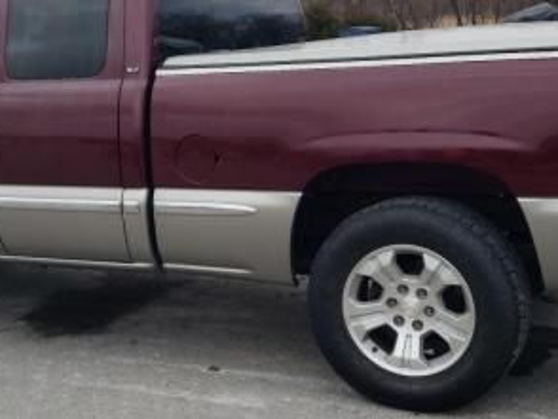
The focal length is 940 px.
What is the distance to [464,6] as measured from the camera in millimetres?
41701

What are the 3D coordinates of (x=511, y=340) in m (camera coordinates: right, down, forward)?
(0.85, 0.48, 3.50)

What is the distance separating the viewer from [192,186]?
394cm

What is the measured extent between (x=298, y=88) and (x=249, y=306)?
6.29ft

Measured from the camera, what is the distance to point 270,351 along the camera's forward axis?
4510mm

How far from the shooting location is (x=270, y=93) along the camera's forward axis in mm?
3737

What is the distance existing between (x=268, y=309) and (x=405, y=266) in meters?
1.66

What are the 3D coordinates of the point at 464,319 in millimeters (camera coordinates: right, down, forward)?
(694, 414, 3572)

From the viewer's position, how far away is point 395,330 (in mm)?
3715

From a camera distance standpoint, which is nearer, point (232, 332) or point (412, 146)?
point (412, 146)

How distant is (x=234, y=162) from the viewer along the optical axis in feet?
12.6

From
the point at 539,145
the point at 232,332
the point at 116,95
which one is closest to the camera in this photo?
the point at 539,145

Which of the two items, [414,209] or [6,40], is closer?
[414,209]

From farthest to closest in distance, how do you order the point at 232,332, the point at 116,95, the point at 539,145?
the point at 232,332
the point at 116,95
the point at 539,145

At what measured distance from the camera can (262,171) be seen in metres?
3.80

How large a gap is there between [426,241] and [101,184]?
4.77 feet

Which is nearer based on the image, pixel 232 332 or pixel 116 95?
pixel 116 95

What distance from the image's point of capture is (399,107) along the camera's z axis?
3518 mm

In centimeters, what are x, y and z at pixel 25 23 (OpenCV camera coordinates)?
(-118, -87, 433)

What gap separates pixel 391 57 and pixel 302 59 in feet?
1.22

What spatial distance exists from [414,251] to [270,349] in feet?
3.97

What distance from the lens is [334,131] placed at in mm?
3629

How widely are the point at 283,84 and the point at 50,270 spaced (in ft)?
9.89
